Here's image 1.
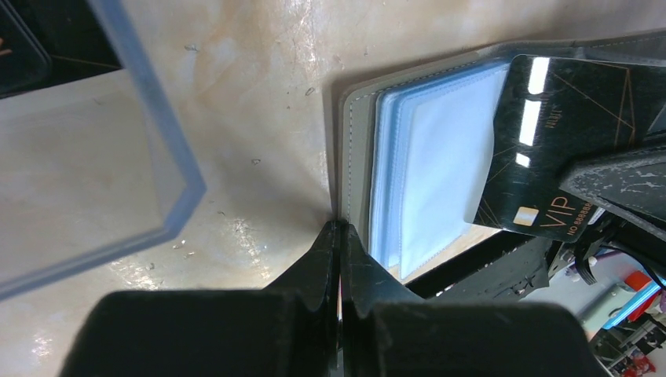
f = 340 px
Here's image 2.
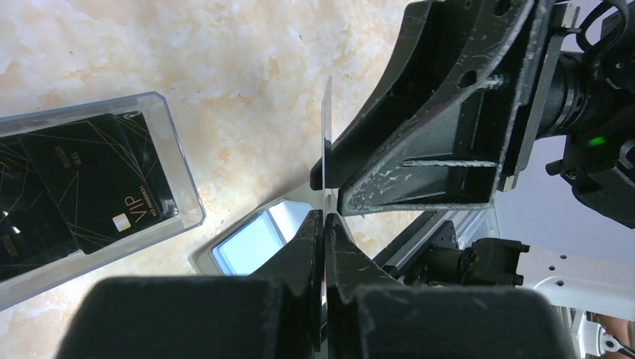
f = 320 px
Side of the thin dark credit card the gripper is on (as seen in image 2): right
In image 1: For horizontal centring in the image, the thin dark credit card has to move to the left.
